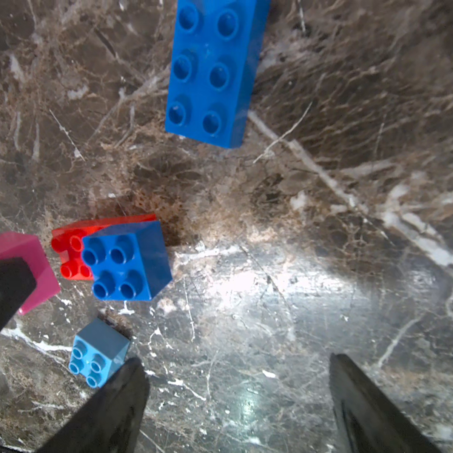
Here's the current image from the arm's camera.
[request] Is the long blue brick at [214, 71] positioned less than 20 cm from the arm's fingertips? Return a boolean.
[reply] True
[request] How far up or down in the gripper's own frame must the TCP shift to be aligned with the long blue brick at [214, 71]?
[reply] Up: 9.4 cm
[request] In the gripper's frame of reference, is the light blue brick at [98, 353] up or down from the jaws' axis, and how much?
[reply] Down: 6.4 cm
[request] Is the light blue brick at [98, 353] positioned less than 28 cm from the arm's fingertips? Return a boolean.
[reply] True
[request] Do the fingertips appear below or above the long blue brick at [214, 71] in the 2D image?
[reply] Below
